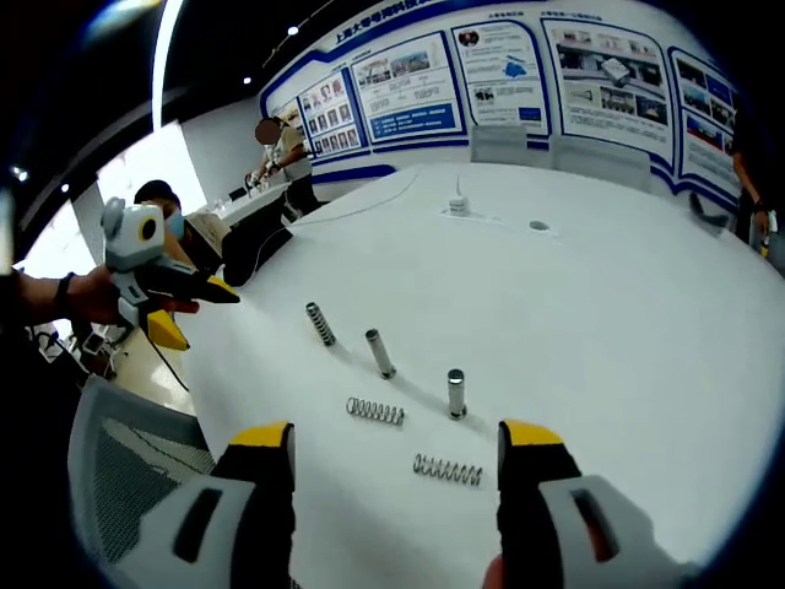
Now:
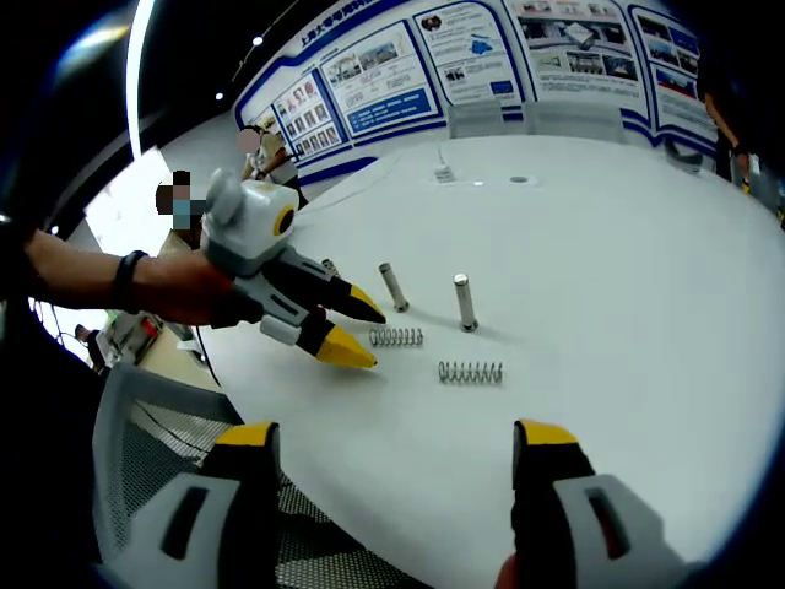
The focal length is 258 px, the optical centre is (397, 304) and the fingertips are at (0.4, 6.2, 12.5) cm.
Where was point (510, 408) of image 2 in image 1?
[486, 504]
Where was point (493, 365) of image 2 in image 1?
[473, 468]
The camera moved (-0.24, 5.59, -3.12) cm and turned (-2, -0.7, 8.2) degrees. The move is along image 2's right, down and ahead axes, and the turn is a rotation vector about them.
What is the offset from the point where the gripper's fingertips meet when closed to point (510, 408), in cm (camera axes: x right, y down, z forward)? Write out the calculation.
In image 1: (486, 504)
Lens distortion: too large to triangulate
Depth ≈ 16.6 cm
Right of the camera ≈ 8.3 cm
Down from the camera ≈ 7.6 cm
From the fingertips = (right, down, depth) − fingertips = (8.3, 7.6, 16.6) − (0.4, 6.2, 12.5) = (7.9, 1.4, 4.1) cm
Would the fingertips close on that exact spot? no
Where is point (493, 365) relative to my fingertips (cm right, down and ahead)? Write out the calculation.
In image 1: (473, 468)
Lens distortion: too large to triangulate
Depth ≈ 18.8 cm
Right of the camera ≈ 7.5 cm
Down from the camera ≈ 4.7 cm
From the fingertips = (right, down, depth) − fingertips = (7.5, 4.7, 18.8) − (0.4, 6.2, 12.5) = (7.1, -1.5, 6.3) cm
Would the fingertips close on that exact spot? no
